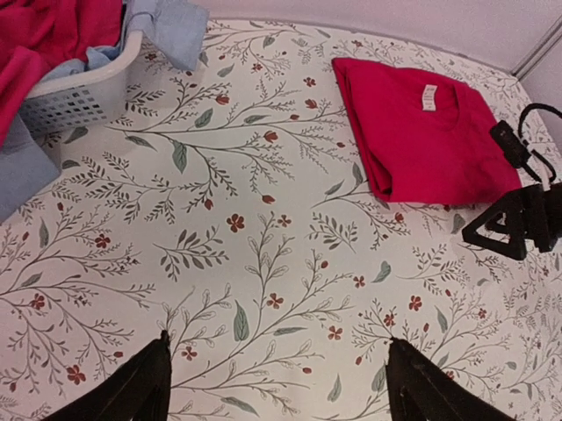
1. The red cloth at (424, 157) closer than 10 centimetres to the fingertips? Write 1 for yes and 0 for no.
0
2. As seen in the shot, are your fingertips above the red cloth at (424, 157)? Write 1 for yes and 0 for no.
0
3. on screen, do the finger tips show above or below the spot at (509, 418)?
above
